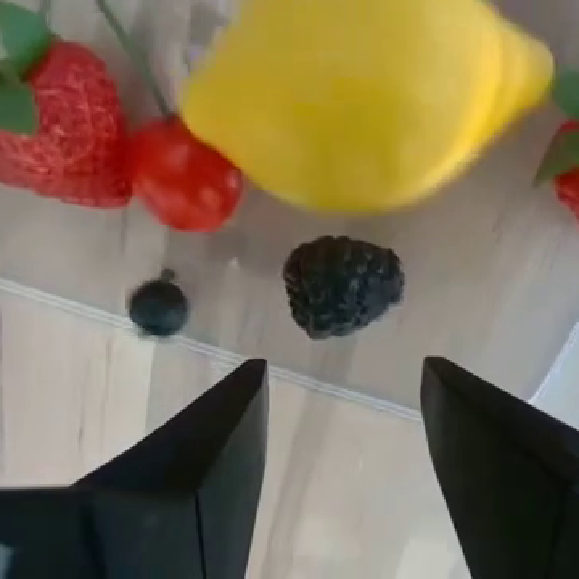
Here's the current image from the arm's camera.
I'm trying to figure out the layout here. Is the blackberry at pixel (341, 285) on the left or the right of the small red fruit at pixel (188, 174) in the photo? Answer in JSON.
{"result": "right"}
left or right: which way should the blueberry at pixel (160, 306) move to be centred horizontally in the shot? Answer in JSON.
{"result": "right"}
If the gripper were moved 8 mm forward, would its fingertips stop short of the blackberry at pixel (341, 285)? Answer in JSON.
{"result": true}
